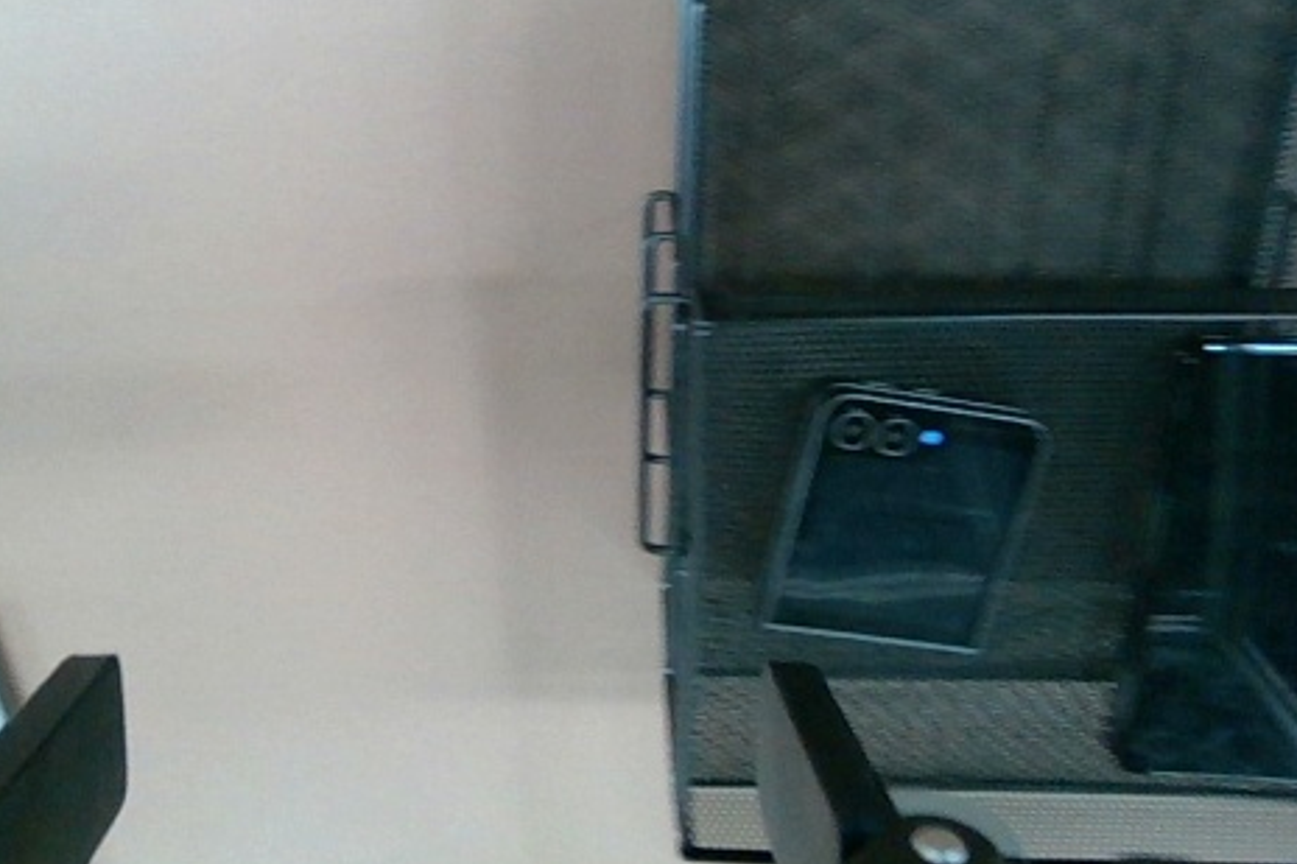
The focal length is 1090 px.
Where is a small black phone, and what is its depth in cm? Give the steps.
Position in the image: (904, 524)
Opposite edges: (784, 496), (1013, 544)
Apparent size = sqrt((1013 - 784)^2 + (544 - 496)^2) = 234 px
Physical size ≈ 7.7 cm
Depth = focal length * physical size / apparent size = 1090 * 7.7 / 234 = 35.9 cm
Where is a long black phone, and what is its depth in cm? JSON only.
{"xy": [1287, 557], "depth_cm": 34.1}
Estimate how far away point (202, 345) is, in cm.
48.5
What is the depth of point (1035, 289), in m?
0.453
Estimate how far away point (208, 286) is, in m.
0.476
